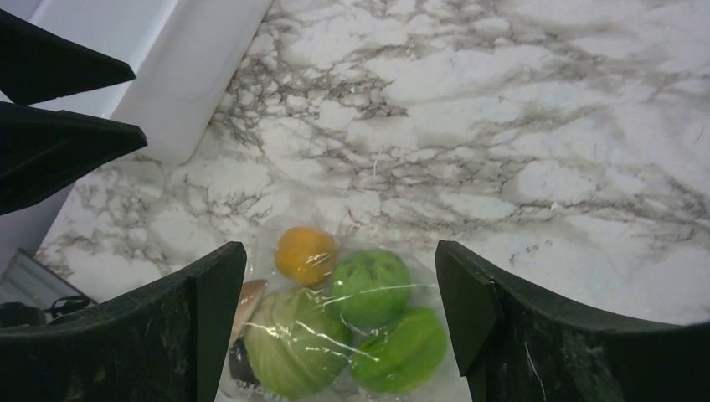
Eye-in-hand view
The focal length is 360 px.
* **required jaw opening for the green fruit at column 371, row 276:** 0.070 m
* **the food at column 306, row 250_width:** 0.061 m
* **camera depth of the food at column 306, row 250:** 0.346 m
